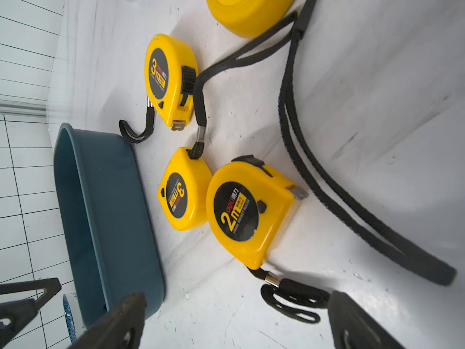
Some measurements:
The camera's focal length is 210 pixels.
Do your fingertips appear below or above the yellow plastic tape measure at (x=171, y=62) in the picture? below
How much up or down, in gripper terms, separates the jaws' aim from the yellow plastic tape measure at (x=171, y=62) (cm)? 9.3 centimetres up
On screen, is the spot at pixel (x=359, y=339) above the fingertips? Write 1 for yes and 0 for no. 0
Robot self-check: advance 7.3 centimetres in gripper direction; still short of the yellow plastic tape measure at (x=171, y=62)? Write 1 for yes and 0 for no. 1
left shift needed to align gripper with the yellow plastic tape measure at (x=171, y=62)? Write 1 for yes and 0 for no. 1
